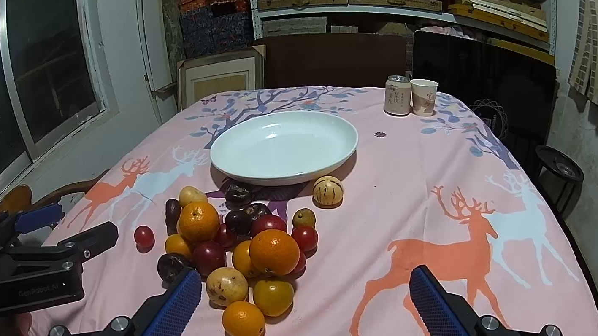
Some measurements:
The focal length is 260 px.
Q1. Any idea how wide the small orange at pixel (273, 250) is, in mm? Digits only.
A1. 45

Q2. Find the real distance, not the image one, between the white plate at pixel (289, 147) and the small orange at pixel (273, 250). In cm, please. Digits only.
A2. 28.8

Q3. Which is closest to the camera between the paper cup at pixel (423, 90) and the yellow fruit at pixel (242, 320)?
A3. yellow fruit

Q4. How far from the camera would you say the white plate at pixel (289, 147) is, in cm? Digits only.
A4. 47.1

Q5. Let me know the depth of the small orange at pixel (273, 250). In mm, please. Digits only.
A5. 217

